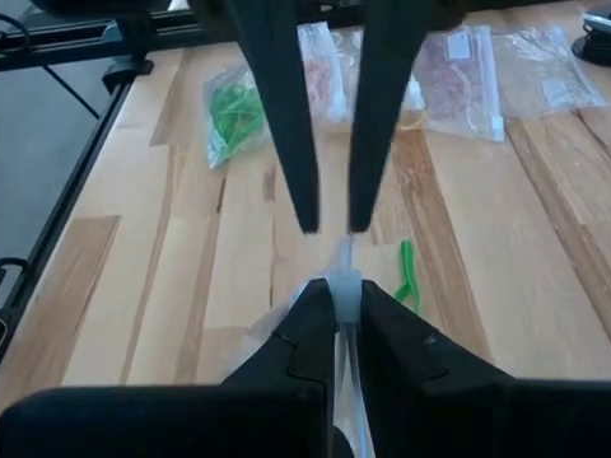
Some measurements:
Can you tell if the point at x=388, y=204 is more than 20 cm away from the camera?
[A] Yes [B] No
[A]
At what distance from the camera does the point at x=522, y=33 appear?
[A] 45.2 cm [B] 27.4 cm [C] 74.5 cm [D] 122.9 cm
[A]
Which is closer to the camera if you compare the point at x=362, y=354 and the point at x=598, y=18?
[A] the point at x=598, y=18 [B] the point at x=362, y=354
[B]
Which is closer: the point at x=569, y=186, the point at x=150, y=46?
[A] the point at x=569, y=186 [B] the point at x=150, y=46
[A]
